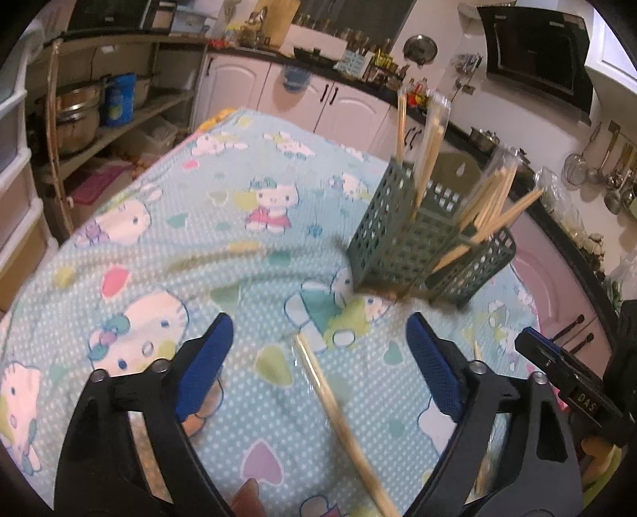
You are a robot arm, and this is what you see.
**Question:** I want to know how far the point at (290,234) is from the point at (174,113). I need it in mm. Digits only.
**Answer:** 1520

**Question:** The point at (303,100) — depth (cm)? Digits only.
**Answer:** 132.4

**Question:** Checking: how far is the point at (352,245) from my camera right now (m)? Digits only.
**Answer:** 0.280

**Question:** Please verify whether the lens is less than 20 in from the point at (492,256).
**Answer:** Yes.

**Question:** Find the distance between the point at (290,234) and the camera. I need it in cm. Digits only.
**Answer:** 26.8

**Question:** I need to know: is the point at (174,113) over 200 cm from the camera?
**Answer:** No.

